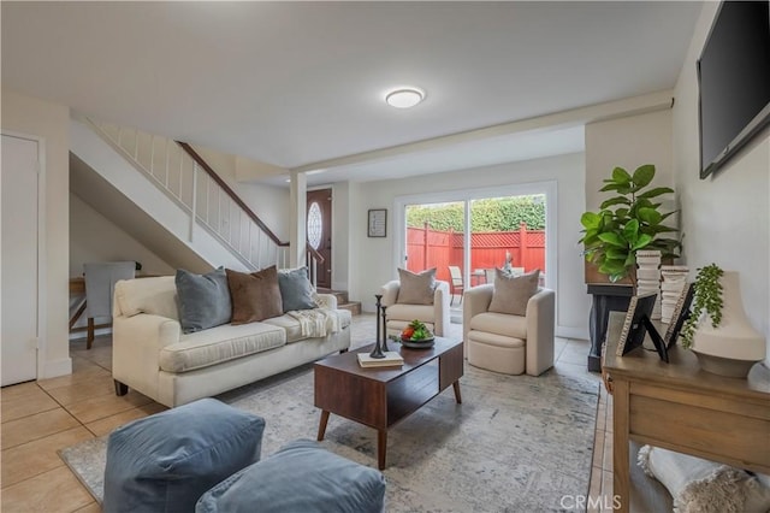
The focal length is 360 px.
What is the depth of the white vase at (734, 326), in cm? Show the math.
Edge pixels: (728, 270), (728, 377)
Real size ≈ 31.1 cm
Apparent size = 377 - 270 = 107 px
Distance = focal length · real size / apparent size = 360 · 31.1 / 107 = 104.6 cm
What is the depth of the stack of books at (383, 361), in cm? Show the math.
Edge pixels: (357, 361), (403, 358)
Real size ≈ 26.6 cm
Apparent size = √((403 - 357)² + (361 - 358)²) = 46 px
Distance = focal length · real size / apparent size = 360 · 26.6 / 46 = 208.2 cm
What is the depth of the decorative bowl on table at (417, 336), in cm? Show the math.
Edge pixels: (400, 336), (434, 336)
Real size ≈ 23.1 cm
Apparent size = 434 - 400 = 34 px
Distance = focal length · real size / apparent size = 360 · 23.1 / 34 = 244.6 cm
